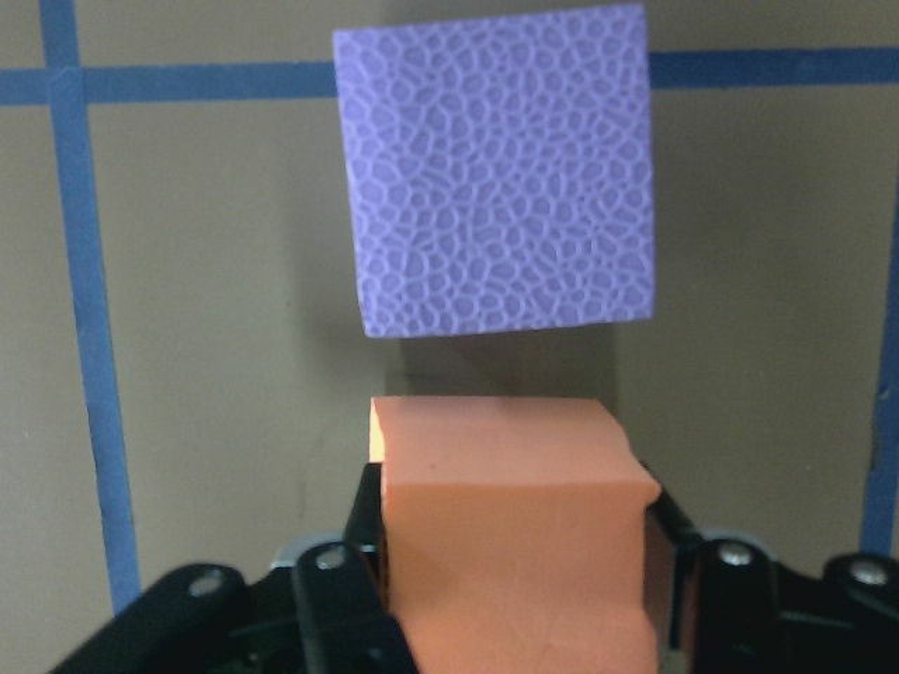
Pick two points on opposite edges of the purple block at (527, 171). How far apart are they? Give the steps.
Actual span ≈ 5.7 cm
Edge pixels: (349, 188), (650, 160)
Span in the image = √((650 - 349)² + (188 - 160)²) = 302 px
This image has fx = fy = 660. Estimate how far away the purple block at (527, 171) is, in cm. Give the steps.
Depth = focal length · actual span / span in the image = 660 · 5.7 / 302 = 12.5 cm
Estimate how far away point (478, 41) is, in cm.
12.0
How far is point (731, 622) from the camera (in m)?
0.10
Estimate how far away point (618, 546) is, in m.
0.14
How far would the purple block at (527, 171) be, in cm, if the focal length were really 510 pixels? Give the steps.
Depth = focal length · actual span / span in the image = 510 · 5.7 / 302 = 9.6 cm
